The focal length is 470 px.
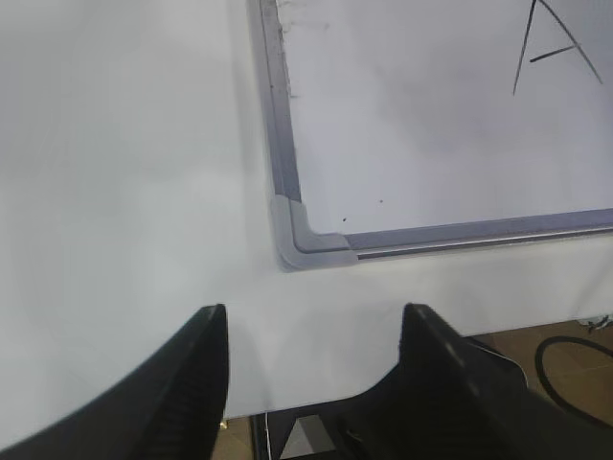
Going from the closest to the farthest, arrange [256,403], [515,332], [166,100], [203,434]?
[203,434]
[256,403]
[166,100]
[515,332]

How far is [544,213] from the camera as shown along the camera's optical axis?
31.1 centimetres

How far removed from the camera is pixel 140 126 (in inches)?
11.64

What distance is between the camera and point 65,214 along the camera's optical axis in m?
0.278

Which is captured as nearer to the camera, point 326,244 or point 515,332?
point 326,244

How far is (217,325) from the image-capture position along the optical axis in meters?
0.107

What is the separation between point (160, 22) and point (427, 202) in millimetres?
211

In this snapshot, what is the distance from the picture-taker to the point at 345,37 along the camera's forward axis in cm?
31.9

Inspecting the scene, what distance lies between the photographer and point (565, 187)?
31.7 cm

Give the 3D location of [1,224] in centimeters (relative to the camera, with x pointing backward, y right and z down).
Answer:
(-27.2, -17.5, 0.6)

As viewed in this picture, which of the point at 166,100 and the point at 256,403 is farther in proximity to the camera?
the point at 166,100

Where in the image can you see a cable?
(540,363)

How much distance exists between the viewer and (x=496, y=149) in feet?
1.037

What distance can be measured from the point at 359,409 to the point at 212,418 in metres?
0.197

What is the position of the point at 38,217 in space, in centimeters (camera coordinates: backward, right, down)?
(-27.6, -15.5, 0.2)

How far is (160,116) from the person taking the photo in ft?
0.979

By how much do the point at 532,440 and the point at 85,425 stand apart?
0.206ft
